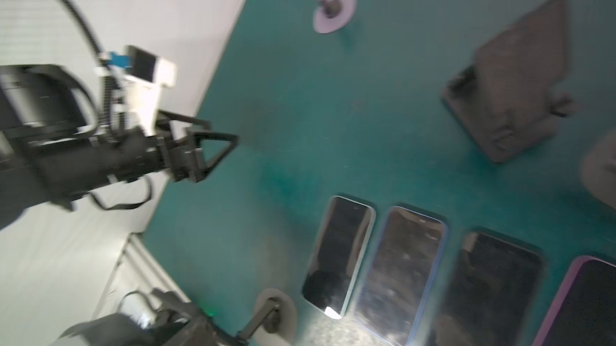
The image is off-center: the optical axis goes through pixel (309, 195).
### To reach the black phone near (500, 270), what x, y, z offset in centimetres should be added to the fingertip position? Axes are the camera's: x right, y down, z forward.
(18.7, 2.4, 15.5)

